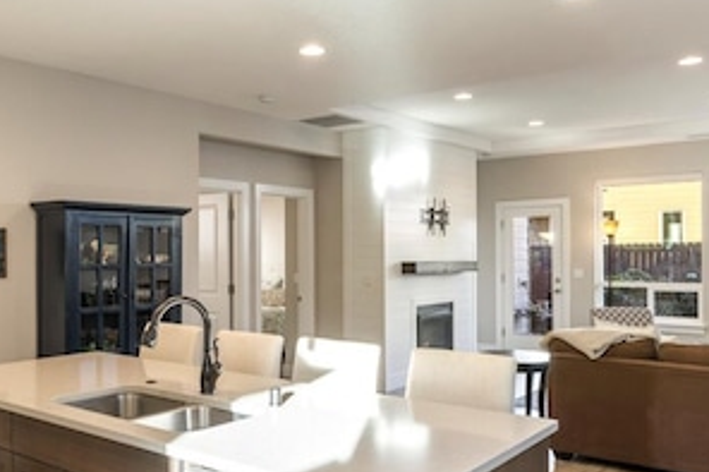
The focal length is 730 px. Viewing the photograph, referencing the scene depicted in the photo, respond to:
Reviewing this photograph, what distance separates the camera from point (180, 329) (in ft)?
11.8

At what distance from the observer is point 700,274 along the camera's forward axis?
28.3ft

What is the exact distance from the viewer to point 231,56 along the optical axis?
469cm

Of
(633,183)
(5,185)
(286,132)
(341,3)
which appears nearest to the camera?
(341,3)

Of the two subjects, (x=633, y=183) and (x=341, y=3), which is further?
(x=633, y=183)

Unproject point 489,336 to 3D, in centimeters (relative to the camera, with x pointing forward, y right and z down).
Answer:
(1000, 180, 138)

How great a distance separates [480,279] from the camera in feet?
32.9

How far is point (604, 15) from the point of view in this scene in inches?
161

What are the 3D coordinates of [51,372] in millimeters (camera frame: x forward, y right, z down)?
(3164, -1367, 616)

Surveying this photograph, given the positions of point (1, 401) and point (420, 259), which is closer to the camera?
point (1, 401)

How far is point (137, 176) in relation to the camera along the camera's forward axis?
5417 millimetres

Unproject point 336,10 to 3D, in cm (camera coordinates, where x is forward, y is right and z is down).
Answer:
(392, -11, -118)

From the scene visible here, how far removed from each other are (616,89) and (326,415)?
485cm

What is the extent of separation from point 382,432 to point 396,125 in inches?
224

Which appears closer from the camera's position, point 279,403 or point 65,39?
point 279,403

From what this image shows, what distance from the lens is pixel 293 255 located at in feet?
27.0

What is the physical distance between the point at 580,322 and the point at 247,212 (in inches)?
180

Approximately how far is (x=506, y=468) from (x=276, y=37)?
10.0 ft

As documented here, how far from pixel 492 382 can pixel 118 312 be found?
3.03 metres

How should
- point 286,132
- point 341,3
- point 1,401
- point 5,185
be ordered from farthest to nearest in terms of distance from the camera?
point 286,132 > point 5,185 > point 341,3 > point 1,401

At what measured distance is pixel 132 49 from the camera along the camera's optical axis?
4.46m

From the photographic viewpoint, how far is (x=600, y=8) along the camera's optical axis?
13.0 ft

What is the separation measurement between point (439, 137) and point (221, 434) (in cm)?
654
